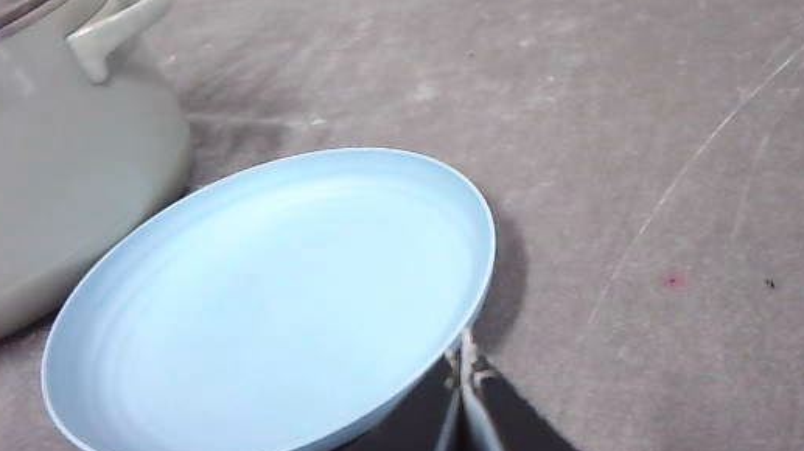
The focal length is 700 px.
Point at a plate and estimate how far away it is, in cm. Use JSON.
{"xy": [262, 321], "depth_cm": 31.5}
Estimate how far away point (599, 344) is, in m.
0.271
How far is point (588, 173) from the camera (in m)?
0.360
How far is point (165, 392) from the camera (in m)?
0.291
